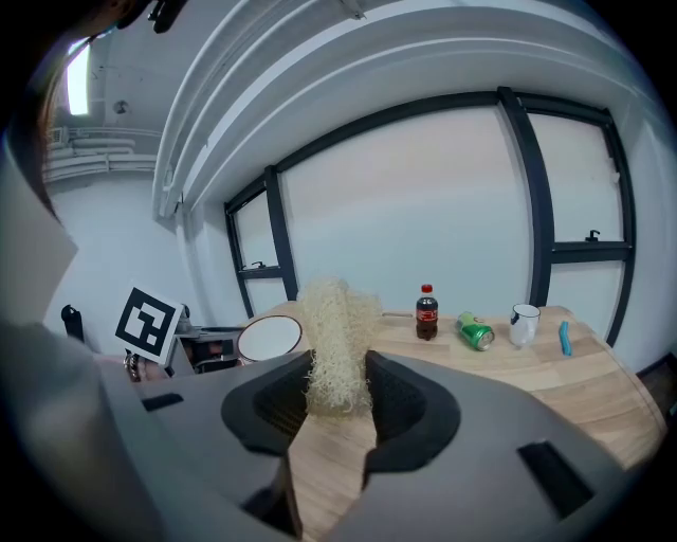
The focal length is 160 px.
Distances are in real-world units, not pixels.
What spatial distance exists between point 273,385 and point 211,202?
2.255m

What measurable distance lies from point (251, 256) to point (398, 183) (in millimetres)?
1616

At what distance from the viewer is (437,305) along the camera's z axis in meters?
0.390

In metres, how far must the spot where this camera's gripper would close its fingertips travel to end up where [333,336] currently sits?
0.012

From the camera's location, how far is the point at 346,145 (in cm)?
86.3

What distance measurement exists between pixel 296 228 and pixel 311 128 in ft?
2.364

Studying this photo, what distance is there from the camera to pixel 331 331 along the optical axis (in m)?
0.104

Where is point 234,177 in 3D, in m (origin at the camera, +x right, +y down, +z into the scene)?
(-0.974, -0.888, 1.185)

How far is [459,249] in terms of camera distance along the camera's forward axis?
71.7cm

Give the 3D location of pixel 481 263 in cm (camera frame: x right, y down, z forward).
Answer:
(73.5, -5.5, 67.1)

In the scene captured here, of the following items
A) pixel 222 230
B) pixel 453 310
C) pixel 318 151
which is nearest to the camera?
pixel 453 310

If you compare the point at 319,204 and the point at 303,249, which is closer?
the point at 319,204

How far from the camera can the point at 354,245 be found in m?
1.011

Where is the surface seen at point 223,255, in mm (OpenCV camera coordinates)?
(-1410, -219, 1685)

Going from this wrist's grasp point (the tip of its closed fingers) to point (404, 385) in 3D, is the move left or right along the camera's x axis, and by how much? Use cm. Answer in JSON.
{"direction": "right", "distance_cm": 3.8}

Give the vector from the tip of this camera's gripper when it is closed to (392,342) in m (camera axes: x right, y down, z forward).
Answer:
(0.164, 0.152, 0.337)

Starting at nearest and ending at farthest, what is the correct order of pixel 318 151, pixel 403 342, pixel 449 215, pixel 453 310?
pixel 403 342, pixel 449 215, pixel 453 310, pixel 318 151

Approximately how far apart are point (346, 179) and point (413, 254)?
61.7 centimetres

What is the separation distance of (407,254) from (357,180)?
0.542m

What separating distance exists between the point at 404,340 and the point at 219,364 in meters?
0.454

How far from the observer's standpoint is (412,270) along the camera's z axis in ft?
2.855

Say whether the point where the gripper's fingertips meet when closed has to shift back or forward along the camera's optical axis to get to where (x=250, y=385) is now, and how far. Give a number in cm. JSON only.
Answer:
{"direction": "back", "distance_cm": 5.0}

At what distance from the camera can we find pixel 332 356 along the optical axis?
0.321 ft

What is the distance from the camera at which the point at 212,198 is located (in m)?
1.439

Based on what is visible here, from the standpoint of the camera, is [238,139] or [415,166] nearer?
[415,166]

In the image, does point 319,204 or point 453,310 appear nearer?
point 453,310

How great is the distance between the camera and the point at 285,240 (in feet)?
4.178
